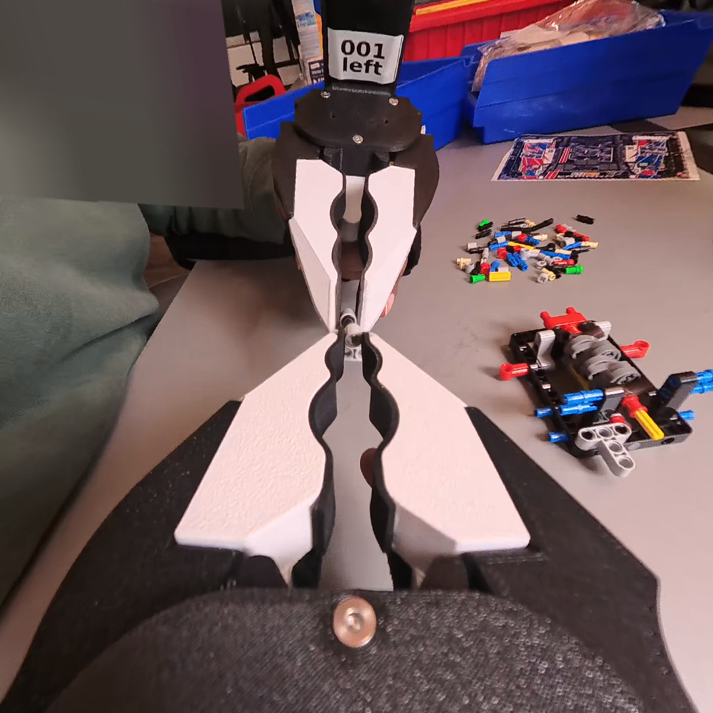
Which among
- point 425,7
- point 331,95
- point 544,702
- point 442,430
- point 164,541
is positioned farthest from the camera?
point 425,7

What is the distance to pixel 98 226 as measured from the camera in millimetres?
274

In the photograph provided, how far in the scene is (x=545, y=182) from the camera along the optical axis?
0.428 meters

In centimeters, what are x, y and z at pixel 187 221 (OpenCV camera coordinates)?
(-18.2, -14.5, 39.6)

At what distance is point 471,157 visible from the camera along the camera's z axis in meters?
0.533

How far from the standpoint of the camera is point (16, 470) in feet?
0.607

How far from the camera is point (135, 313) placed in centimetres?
30.0

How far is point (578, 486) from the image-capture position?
17.1 cm

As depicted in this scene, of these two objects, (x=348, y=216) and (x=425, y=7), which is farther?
(x=425, y=7)

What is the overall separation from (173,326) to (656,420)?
352mm

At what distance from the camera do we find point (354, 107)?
0.700 feet

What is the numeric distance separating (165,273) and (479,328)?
371 millimetres

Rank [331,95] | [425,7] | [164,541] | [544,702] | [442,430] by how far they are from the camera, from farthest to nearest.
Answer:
[425,7]
[331,95]
[442,430]
[164,541]
[544,702]

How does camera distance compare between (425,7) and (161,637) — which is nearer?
(161,637)

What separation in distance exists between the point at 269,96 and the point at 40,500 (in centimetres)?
134.8

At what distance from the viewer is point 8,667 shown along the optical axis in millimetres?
152

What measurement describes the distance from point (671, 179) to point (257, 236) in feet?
1.425

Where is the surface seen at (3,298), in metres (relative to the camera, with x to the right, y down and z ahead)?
(-0.192, -0.031, 0.199)

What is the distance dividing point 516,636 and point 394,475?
3.3 centimetres

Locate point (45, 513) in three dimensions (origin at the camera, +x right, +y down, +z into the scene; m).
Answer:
(-0.167, 0.085, 0.192)

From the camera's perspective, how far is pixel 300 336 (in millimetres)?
291

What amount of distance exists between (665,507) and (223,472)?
18.9cm
